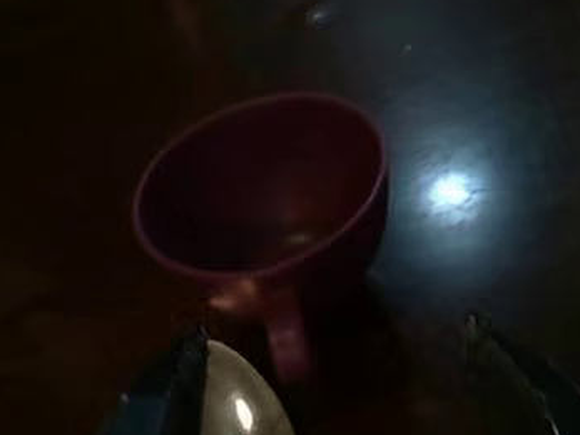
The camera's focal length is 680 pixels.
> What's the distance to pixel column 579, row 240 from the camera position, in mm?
Approximately 267 millimetres.
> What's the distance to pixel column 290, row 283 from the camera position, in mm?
Approximately 214 millimetres.
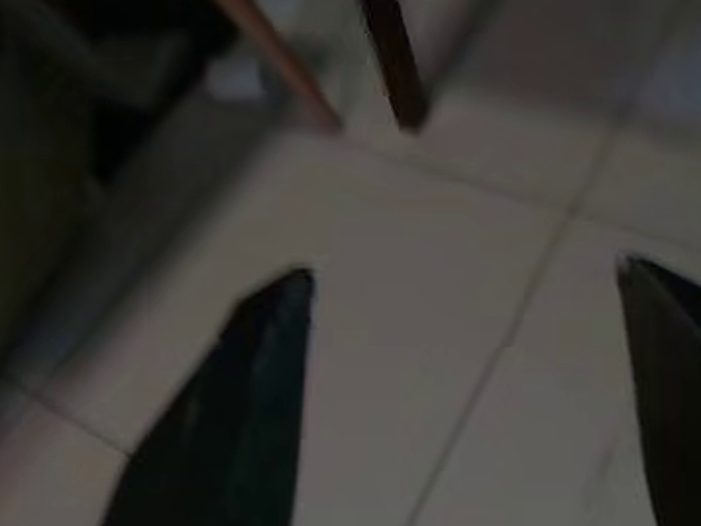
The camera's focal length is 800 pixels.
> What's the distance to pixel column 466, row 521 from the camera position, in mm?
Approximately 832 millimetres.
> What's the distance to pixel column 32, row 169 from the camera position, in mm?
Approximately 989 millimetres.
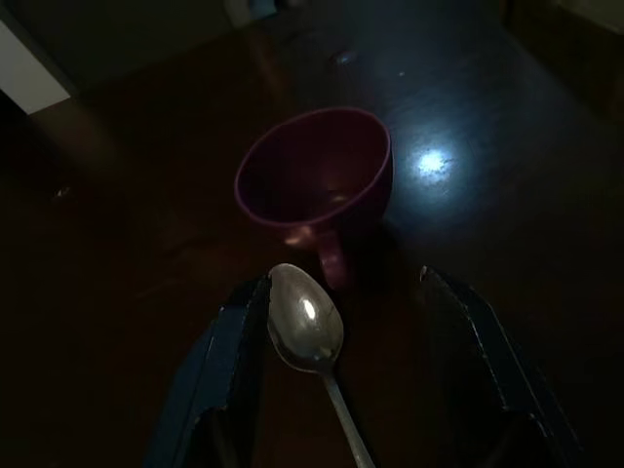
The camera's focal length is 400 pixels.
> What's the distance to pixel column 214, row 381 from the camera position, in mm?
Approximately 69 millimetres.
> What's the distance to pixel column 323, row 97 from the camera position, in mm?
Approximately 381 millimetres.
